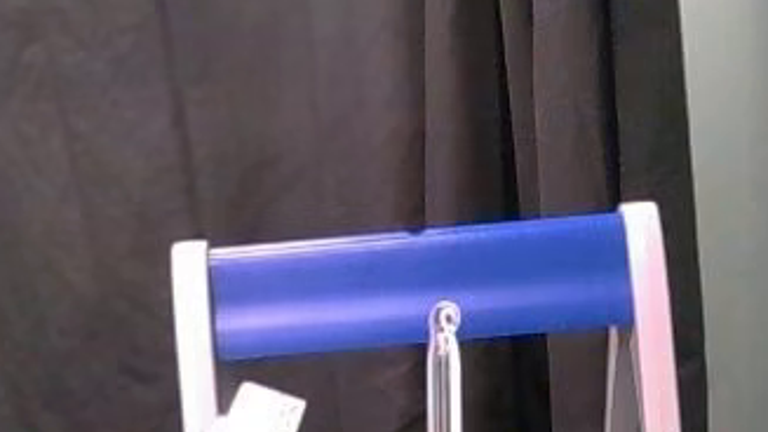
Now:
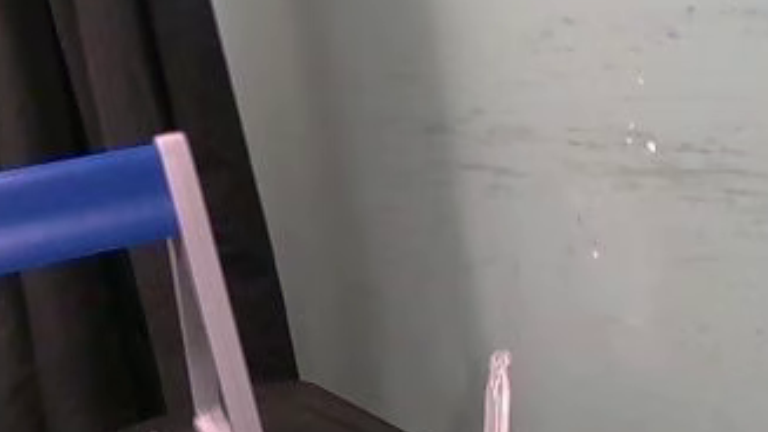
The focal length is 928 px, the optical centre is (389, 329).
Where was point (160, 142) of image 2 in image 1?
[627, 211]
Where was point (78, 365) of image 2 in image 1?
[468, 417]
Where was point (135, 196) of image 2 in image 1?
[588, 271]
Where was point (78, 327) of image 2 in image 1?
[475, 378]
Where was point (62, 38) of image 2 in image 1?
[510, 76]
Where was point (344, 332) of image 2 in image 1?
[757, 425]
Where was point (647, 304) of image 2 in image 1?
out of view
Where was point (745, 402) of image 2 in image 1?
out of view
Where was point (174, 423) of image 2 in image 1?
out of view
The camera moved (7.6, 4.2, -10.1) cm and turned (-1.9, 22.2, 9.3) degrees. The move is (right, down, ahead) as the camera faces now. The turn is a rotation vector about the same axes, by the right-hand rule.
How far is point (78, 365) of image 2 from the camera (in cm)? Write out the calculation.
Same point in image 1: (468, 417)
Lens distortion: small
Corrected for the turn = (468, 417) rotated by (1.9, -22.2, -9.3) degrees = (113, 405)
Parallax in y = 405 - 365 = 40 px
Pixels from centre = 405 - 329 = 76 px
Depth = (focal length * move down - pixels from centre * move ahead) / parallax = (928 * 4.2 - 76 * (-10.1)) / 40 = (3897.6 - (-767.6)) / 40 = 4665.2 / 40 = 116.6 cm
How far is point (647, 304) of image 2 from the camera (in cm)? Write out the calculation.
Same point in image 1: out of view, so can't triangulate
Depth ≈ 88.6 cm
